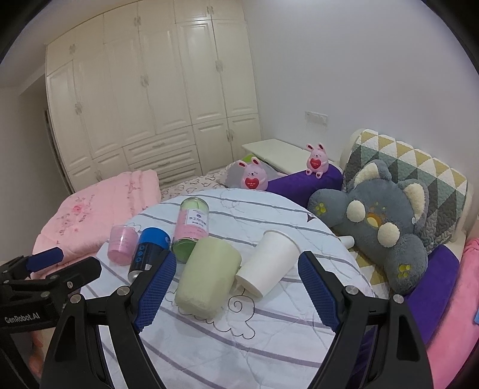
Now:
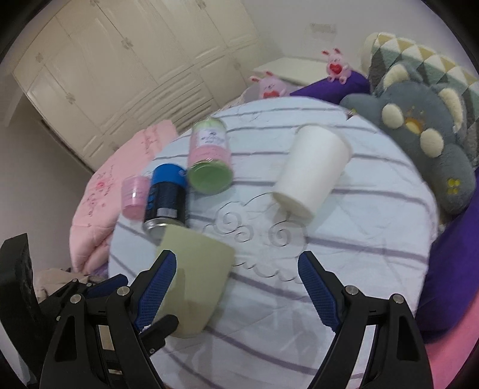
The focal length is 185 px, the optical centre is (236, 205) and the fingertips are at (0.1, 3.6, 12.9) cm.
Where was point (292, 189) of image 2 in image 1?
[251, 276]
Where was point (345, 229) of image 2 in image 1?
[285, 307]
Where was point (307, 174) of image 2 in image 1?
[264, 267]
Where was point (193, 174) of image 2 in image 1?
[177, 245]
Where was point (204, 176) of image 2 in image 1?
[185, 249]
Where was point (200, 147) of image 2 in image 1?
[187, 225]
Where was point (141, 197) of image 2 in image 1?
[127, 247]
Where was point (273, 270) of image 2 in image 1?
[227, 327]
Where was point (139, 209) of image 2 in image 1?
[124, 256]
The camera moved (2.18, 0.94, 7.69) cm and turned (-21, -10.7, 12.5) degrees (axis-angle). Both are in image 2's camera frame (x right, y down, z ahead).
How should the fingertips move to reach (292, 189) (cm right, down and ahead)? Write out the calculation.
Match in image 1: (251, 276)
Lens distortion: small
Corrected for the turn = (251, 276) rotated by (21, 10.7, -12.5) degrees = (292, 198)
Disparity in y = 198 - 189 = 9 px, too small to triangulate
Depth ≈ 16.4 cm
Right of the camera ≈ 5.1 cm
Down from the camera ≈ -1.5 cm
From the fingertips = (right, down, depth) - fingertips = (5.1, -1.5, 16.4) - (0.1, 3.6, 12.9) = (5.0, -5.1, 3.5) cm
Between the fingers? no
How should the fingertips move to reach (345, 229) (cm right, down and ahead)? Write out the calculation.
Match in image 1: (285, 307)
Lens distortion: too large to triangulate
Depth ≈ 16.6 cm
Right of the camera ≈ 11.3 cm
Down from the camera ≈ 2.6 cm
From the fingertips = (right, down, depth) - fingertips = (11.3, 2.6, 16.6) - (0.1, 3.6, 12.9) = (11.2, -1.0, 3.7) cm
Between the fingers? no
